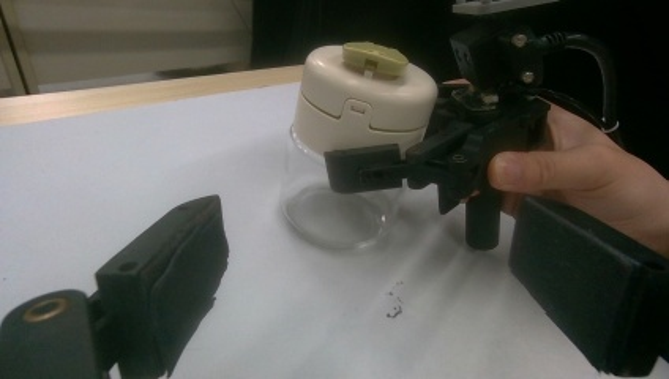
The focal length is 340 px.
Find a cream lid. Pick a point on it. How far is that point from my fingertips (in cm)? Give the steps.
Where the fingertips would meet: pixel (363, 212), depth ≈ 11.4 cm
Cream lid: pixel (363, 87), depth ≈ 16.8 cm
Ahead = object depth - fingertip depth = 16.8 - 11.4 = 5.4 cm
Right of the fingertips ≈ 0.5 cm
Down from the fingertips ≈ -5.8 cm
Distance = √(ahead² + right² + down²) = √(5.4² + 0.5² + (-5.8)²) = 7.9 cm
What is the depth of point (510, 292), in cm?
23.6
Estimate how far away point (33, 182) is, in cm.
22.7
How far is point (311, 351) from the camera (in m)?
0.174
